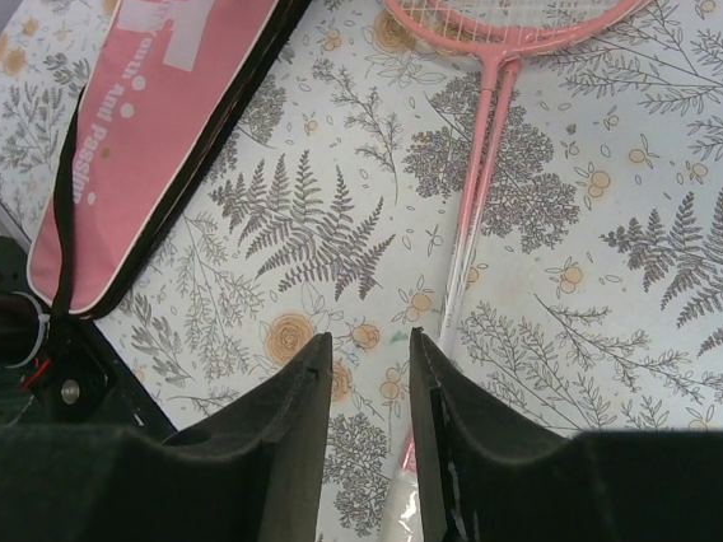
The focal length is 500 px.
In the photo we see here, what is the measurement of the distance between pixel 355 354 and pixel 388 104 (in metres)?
0.175

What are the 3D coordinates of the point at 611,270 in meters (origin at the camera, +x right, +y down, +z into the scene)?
(0.146, 0.000, 0.287)

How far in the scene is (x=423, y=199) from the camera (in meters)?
0.335

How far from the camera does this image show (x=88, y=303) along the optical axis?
0.406 m

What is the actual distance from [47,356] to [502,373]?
0.373 meters

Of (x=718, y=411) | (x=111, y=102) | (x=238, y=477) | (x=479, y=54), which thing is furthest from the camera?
(x=111, y=102)

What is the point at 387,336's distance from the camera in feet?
1.083

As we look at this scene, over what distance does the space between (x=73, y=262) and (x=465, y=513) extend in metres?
0.441

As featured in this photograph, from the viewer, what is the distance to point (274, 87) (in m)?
0.390

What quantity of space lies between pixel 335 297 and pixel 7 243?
0.334 m

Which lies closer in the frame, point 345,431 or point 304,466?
point 304,466

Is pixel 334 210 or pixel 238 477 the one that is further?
pixel 334 210

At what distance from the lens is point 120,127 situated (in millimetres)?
410

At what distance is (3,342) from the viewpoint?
0.391 metres

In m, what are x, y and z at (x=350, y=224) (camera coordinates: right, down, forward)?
(-0.007, -0.032, 0.351)

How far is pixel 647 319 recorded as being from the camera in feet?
0.908

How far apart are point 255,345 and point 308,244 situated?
3.26 inches

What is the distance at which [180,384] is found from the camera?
383 millimetres

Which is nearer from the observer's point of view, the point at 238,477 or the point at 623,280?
the point at 238,477

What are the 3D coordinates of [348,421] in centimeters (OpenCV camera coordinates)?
(-0.9, 10.0, 33.1)

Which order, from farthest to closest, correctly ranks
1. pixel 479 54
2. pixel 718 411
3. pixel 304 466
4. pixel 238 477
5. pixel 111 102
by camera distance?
pixel 111 102, pixel 479 54, pixel 718 411, pixel 304 466, pixel 238 477

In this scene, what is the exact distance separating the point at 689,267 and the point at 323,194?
0.769 ft

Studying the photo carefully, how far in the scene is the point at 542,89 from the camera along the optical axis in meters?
0.316
